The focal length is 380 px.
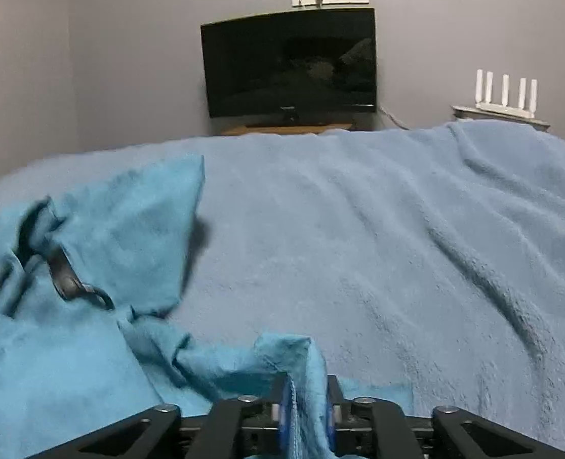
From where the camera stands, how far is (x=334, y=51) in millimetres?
1502

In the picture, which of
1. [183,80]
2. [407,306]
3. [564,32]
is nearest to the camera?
[407,306]

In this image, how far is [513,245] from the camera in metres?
0.326

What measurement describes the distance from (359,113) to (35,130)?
1.838m

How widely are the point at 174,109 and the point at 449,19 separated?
1468 millimetres

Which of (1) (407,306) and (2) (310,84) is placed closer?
(1) (407,306)

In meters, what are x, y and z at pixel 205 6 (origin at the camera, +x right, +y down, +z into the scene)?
(-0.412, -1.194, 1.713)

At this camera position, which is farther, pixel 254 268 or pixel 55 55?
pixel 55 55

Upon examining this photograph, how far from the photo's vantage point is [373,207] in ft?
1.468

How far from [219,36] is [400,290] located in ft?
5.416

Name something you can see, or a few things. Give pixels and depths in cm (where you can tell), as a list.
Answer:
- white router [505,97]: 146.0 cm
- garment [24,356]
- blue blanket [480,269]: 29.7 cm
- dark TV [290,67]: 157.2 cm

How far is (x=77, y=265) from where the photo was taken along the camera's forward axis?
0.966 ft

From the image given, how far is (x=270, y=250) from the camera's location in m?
0.378

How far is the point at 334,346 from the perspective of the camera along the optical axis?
0.235 metres

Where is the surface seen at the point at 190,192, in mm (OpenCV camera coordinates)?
(-94, -39, 377)

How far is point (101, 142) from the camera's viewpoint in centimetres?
217.8

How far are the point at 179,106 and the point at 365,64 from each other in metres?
1.017

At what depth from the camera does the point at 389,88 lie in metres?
1.628
